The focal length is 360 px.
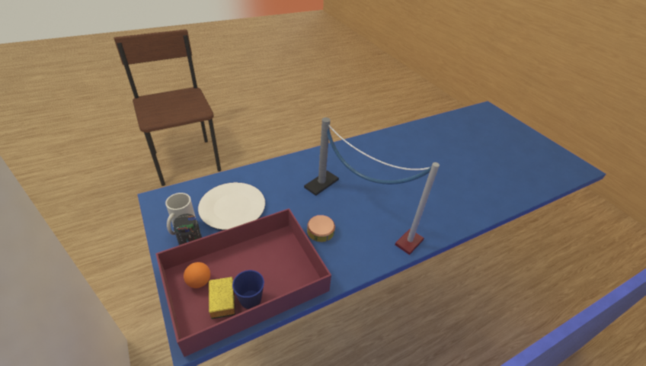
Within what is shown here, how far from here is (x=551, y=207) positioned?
2481mm

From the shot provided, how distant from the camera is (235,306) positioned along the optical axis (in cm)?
91.6

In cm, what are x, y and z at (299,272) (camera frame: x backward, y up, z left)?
(-100.0, -24.9, 6.7)

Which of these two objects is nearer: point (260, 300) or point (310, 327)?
point (260, 300)

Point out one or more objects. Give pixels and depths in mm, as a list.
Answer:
- sponge (222, 298): 890 mm
- can (321, 228): 1082 mm
- jar (187, 229): 973 mm
- cup (248, 287): 939 mm

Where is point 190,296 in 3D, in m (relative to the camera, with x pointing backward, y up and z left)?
(-0.928, -0.294, 0.343)

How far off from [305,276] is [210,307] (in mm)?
259

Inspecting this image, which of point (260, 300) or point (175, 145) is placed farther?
point (175, 145)

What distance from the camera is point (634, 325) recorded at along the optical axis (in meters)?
1.85

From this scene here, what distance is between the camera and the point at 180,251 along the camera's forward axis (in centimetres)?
96.7

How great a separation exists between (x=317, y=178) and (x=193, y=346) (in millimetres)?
666

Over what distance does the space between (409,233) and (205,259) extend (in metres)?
0.60

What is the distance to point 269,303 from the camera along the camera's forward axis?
85.5cm

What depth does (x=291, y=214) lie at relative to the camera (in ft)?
3.49

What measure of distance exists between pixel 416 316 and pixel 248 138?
1.82 meters

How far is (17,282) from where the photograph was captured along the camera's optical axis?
829 mm

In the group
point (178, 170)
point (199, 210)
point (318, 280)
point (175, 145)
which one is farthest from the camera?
point (175, 145)

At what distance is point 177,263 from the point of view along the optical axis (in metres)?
0.99
